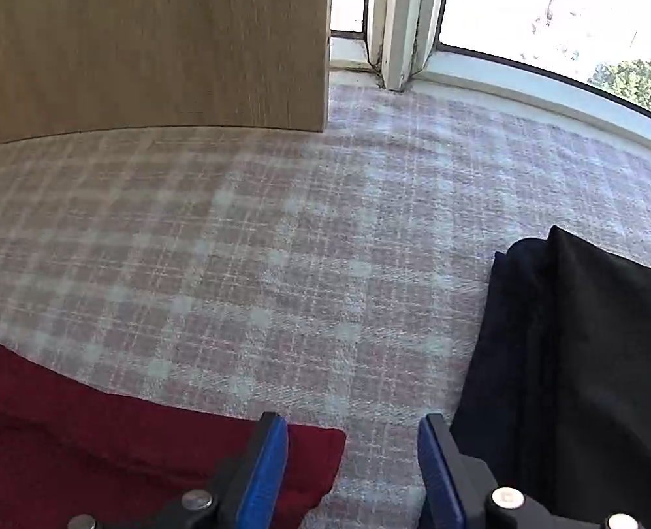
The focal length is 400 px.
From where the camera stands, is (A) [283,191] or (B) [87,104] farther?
(B) [87,104]

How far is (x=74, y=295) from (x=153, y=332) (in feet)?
0.232

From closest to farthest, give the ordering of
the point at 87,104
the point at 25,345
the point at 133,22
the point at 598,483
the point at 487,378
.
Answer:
the point at 598,483 → the point at 487,378 → the point at 25,345 → the point at 133,22 → the point at 87,104

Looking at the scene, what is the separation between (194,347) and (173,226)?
0.286 ft

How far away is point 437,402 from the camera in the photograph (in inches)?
7.06

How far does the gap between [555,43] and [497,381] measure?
325 millimetres

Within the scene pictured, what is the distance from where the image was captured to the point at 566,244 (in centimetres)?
17.6

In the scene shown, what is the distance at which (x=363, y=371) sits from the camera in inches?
7.48

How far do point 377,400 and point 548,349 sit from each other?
0.278 feet

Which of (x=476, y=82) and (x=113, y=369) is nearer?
(x=113, y=369)

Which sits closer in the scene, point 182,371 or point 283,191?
point 182,371

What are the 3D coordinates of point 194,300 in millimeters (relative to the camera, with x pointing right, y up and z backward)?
(-73, -19, -216)

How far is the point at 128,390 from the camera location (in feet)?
0.612

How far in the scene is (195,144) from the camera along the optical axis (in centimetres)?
29.3

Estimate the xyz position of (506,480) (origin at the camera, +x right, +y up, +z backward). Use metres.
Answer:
(0.077, -0.091, -0.141)

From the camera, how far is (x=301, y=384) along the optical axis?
187mm

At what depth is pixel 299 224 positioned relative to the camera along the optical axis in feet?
0.796

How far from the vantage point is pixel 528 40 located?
0.989ft

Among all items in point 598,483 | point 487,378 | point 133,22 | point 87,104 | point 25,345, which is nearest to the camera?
point 598,483

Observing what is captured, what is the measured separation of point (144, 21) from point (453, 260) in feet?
0.902

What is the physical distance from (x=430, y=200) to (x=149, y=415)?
8.13 inches

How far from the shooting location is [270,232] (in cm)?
24.0

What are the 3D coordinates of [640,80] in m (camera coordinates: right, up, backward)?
(0.309, 0.203, -0.283)
